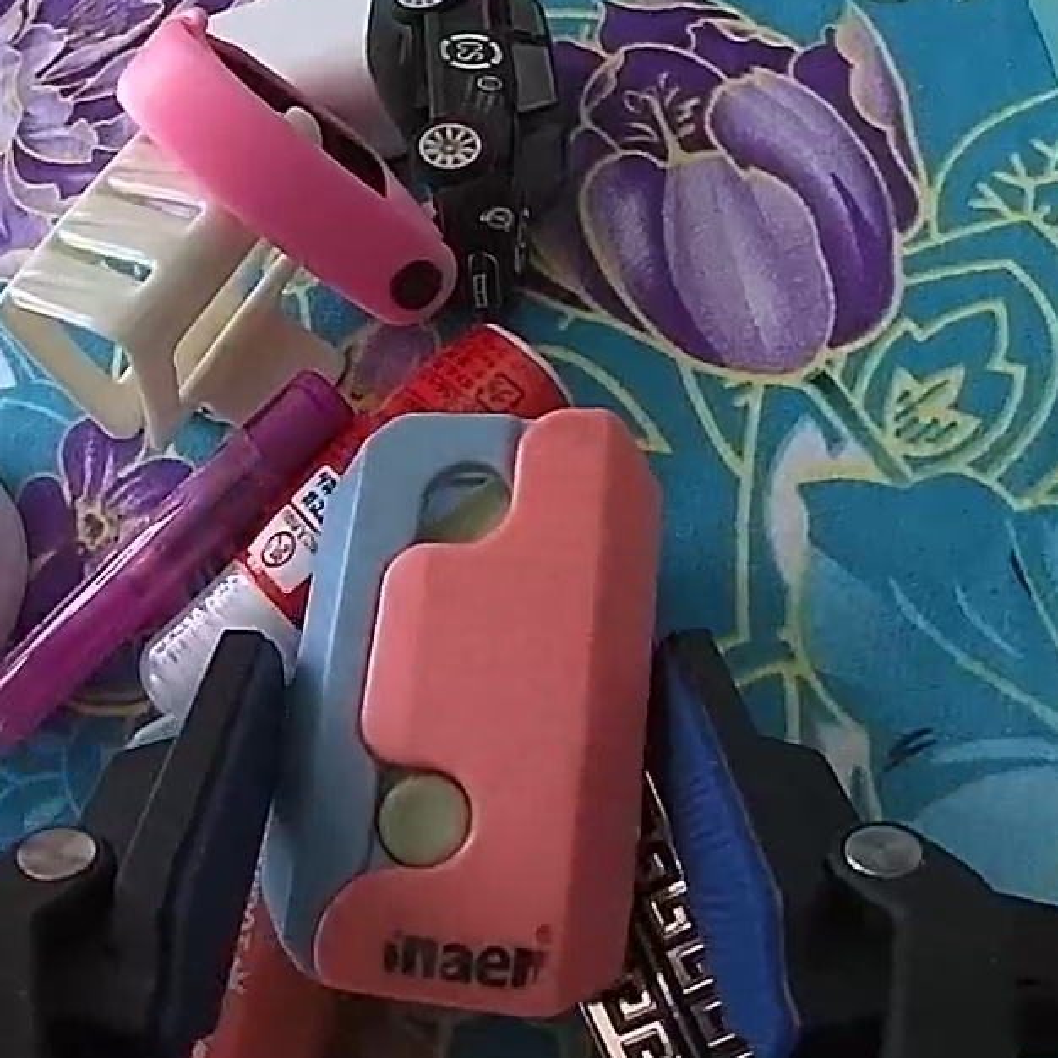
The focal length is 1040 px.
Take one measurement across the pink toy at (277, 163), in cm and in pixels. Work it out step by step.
True size ~ 6.1 cm
Edges: (137, 52), (447, 298)
Size in pixels = sqrt((447 - 137)**2 + (298 - 52)**2) = 396 px
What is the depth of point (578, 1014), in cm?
11.6
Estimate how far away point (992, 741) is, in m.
0.12
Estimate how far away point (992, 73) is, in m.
0.17
